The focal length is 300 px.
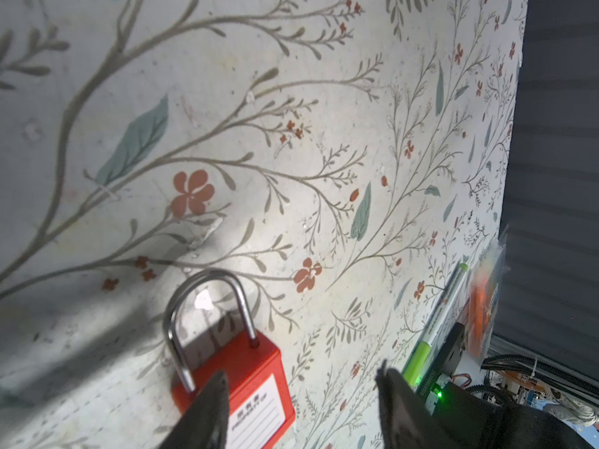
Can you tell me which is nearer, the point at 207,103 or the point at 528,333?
the point at 207,103

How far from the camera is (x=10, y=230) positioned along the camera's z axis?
73 mm

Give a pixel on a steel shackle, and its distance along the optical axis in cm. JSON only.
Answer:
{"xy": [245, 312], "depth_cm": 12.4}

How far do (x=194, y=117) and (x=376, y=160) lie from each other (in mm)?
113

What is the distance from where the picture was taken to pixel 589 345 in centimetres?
51.6

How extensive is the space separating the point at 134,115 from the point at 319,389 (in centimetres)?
17.4

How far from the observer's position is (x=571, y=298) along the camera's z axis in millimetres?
497

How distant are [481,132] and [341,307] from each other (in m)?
0.235

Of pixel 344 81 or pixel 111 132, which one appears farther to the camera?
pixel 344 81

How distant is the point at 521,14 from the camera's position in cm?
30.5

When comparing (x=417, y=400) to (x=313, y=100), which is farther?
(x=313, y=100)

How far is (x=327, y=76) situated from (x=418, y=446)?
0.127 metres

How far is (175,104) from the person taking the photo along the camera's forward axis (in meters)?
0.091

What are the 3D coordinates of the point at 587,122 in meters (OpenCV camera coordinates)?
(0.364, -0.122, 0.370)

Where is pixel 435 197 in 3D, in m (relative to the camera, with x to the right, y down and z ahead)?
(0.116, -0.021, 0.252)

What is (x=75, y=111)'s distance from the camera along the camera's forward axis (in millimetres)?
75

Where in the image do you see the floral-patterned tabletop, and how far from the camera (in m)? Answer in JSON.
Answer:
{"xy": [200, 132], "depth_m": 0.099}

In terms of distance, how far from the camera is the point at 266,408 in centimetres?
12.6

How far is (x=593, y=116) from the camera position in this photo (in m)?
0.364
